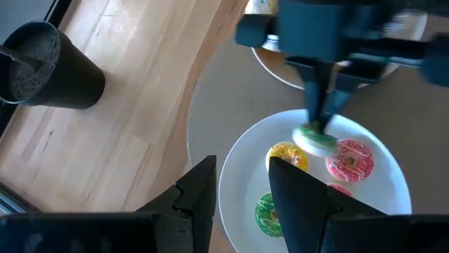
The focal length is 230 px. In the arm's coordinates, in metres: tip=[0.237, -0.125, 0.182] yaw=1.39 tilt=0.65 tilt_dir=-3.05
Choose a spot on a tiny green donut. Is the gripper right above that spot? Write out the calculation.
Tiny green donut: pixel (267, 218)
Going straight down, the gripper lands at: (264, 182)
Gap right in the picture: about 0.001 m
Gap up in the picture: about -0.040 m
Picture right, in the arm's axes = (cos(yaw), sin(yaw)) = (cos(1.39), sin(1.39)) = (0.180, 0.984)
Picture up, in the arm's axes = (-sin(yaw), cos(yaw)) = (-0.984, 0.180)
Move = gap right * picture right + gap up * picture up = 0.001 * (0.180, 0.984) + (-0.040) * (-0.984, 0.180) = (0.040, -0.006) m
Goal = tip + move = (0.237, -0.125) + (0.040, -0.006) = (0.277, -0.131) m
Length of the move = sqrt(0.040^2 + (-0.006)^2) = 0.040 m
Lined up (within 0.02 m)? 0.040 >= 0.02, so no
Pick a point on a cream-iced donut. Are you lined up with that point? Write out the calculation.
Cream-iced donut: pixel (285, 150)
Going straight down, the gripper lands at: (264, 182)
Gap right in the picture: about 0.027 m
Gap up in the picture: about 0.035 m
Picture right, in the arm's axes = (cos(yaw), sin(yaw)) = (cos(1.39), sin(1.39)) = (0.180, 0.984)
Picture up, in the arm's axes = (-sin(yaw), cos(yaw)) = (-0.984, 0.180)
Move = gap right * picture right + gap up * picture up = 0.027 * (0.180, 0.984) + 0.035 * (-0.984, 0.180) = (-0.030, 0.033) m
Goal = tip + move = (0.237, -0.125) + (-0.030, 0.033) = (0.207, -0.092) m
Length of the move = sqrt((-0.030)^2 + 0.033^2) = 0.045 m
Lined up (within 0.02 m)? 0.045 >= 0.02, so no
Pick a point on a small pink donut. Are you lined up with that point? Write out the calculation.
Small pink donut: pixel (349, 166)
Going straight down, the gripper lands at: (264, 182)
Gap right in the picture: about 0.093 m
Gap up in the picture: about 0.016 m
Picture right, in the arm's axes = (cos(yaw), sin(yaw)) = (cos(1.39), sin(1.39)) = (0.180, 0.984)
Picture up, in the arm's axes = (-sin(yaw), cos(yaw)) = (-0.984, 0.180)
Move = gap right * picture right + gap up * picture up = 0.093 * (0.180, 0.984) + 0.016 * (-0.984, 0.180) = (0.001, 0.094) m
Goal = tip + move = (0.237, -0.125) + (0.001, 0.094) = (0.238, -0.031) m
Length of the move = sqrt(0.001^2 + 0.094^2) = 0.094 m
Lined up (within 0.02 m)? 0.094 >= 0.02, so no
